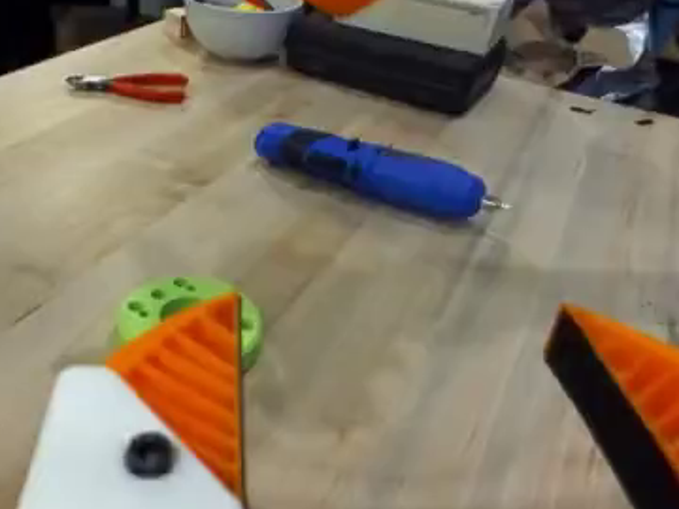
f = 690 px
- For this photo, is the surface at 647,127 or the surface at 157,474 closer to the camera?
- The surface at 157,474
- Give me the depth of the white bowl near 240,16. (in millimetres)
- About 812 mm
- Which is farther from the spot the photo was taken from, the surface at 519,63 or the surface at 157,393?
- The surface at 519,63
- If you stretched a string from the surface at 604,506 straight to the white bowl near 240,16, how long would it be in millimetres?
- About 651 mm
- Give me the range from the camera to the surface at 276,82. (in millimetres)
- About 840 mm
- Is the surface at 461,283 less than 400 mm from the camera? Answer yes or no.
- No
